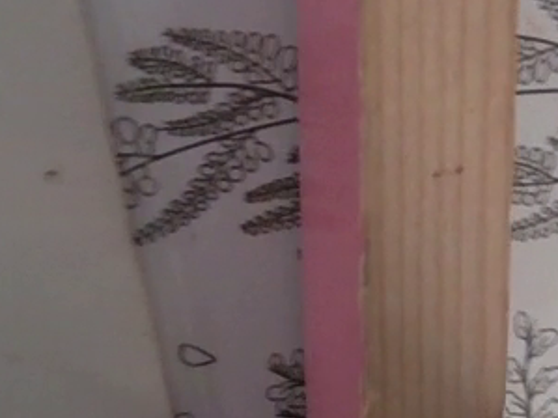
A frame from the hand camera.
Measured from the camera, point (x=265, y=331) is 92 millimeters away.
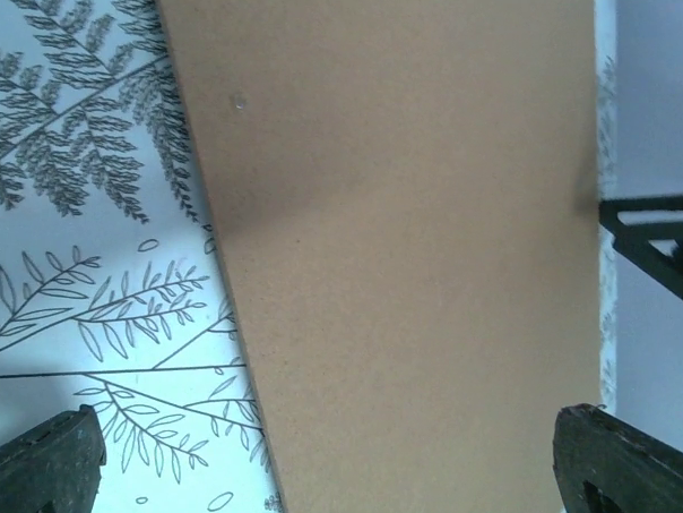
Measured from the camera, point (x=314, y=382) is 153 millimeters away.
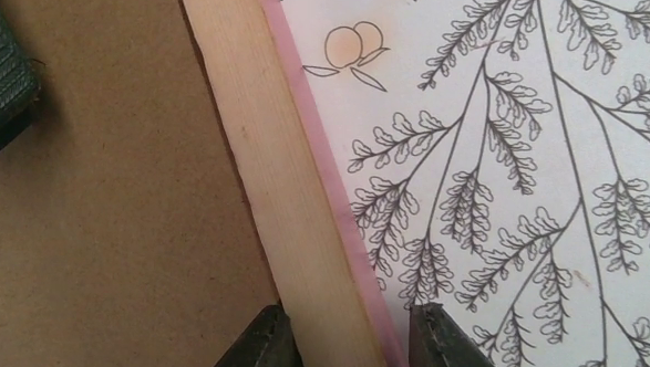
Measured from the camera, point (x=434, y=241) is 103 millimeters away.
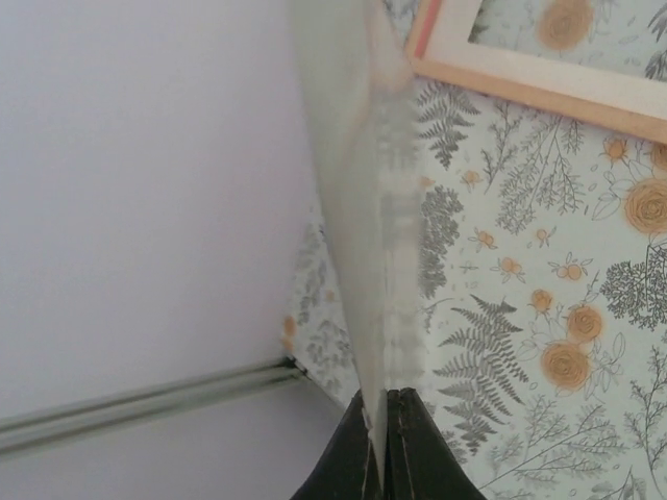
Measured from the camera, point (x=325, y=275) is 600 millimeters away.
